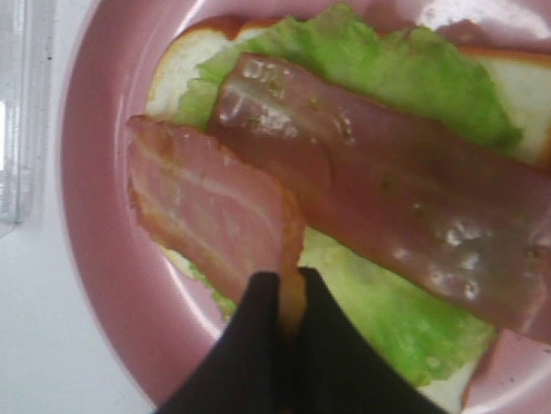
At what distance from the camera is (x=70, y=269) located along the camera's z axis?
10.98 inches

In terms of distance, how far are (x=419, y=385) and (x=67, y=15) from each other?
0.200 metres

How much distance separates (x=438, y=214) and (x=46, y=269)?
21.5cm

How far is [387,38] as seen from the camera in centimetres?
14.6

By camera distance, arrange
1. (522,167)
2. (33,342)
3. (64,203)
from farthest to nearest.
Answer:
(33,342) → (64,203) → (522,167)

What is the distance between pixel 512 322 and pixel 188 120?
0.111 meters

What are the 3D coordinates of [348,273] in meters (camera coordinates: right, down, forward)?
(0.022, 0.020, 0.169)

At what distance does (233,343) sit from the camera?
0.294 ft

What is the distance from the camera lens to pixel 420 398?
0.243 ft

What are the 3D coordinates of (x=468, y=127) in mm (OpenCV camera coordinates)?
(50, -21, 143)

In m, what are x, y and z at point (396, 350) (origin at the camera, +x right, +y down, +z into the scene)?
(0.035, 0.042, 0.168)

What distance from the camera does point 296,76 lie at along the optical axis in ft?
0.519

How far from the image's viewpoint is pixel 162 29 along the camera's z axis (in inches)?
7.71

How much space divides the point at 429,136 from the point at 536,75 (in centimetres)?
2.9

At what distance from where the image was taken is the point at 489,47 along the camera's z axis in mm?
156

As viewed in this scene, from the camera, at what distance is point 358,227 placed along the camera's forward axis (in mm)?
156

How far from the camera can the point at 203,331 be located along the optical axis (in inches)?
9.30

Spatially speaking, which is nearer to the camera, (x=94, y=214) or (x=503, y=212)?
(x=503, y=212)

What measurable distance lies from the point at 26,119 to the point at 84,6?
67 mm

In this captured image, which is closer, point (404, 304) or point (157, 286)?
point (404, 304)

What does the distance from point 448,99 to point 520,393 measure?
9.9 centimetres

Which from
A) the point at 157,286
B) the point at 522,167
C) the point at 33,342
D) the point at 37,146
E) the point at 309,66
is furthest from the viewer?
the point at 33,342

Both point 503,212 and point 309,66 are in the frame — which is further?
point 309,66
